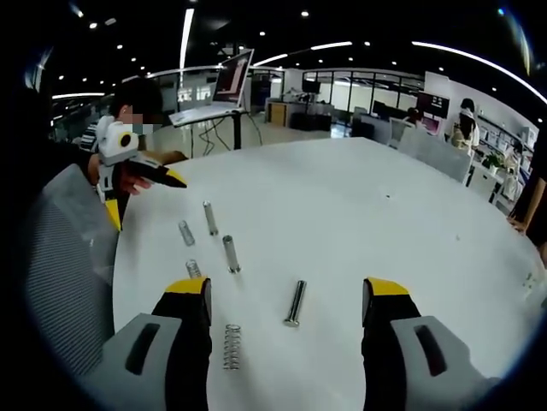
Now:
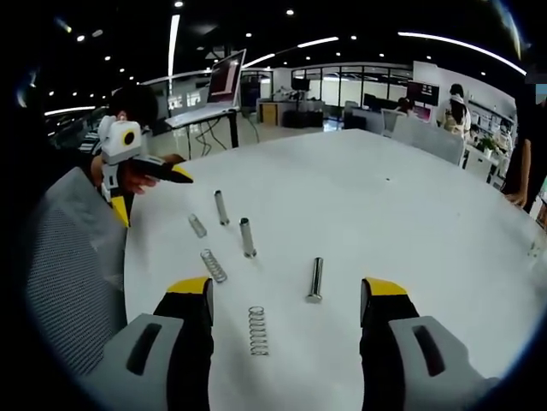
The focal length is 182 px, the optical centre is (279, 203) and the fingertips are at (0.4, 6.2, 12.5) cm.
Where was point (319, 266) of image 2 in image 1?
[301, 290]
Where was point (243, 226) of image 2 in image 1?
[226, 244]
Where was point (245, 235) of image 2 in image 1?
[229, 252]
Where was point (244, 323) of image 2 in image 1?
[221, 338]
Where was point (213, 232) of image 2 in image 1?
[201, 242]
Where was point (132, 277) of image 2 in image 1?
[121, 279]
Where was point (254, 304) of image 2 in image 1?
[231, 322]
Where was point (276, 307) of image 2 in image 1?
[255, 325]
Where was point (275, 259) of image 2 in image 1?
[259, 274]
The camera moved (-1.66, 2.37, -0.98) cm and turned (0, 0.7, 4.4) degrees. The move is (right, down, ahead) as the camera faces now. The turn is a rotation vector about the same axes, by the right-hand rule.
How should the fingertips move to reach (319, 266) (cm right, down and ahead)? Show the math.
Match in image 1: (301, 290)
Lens distortion: too large to triangulate
Estimated depth ~ 20.8 cm
Right of the camera ~ 4.8 cm
Down from the camera ~ 7.6 cm
Offset = (right, down, depth) - fingertips = (4.8, 7.6, 20.8) - (0.4, 6.2, 12.5) = (4.4, 1.4, 8.3) cm
Is that point where the fingertips would close? no
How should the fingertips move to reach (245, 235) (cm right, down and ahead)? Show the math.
Match in image 1: (229, 252)
Lens distortion: too large to triangulate
Estimated depth ~ 20.9 cm
Right of the camera = (x - centre x) * depth / focal length = (245 - 279) * 20.9 / 182 = -3.9 cm
Down from the camera = (y - centre y) * depth / focal length = (235 - 203) * 20.9 / 182 = 3.7 cm
Offset = (right, down, depth) - fingertips = (-3.9, 3.7, 20.9) - (0.4, 6.2, 12.5) = (-4.3, -2.5, 8.4) cm
Is that point where the fingertips would close? no
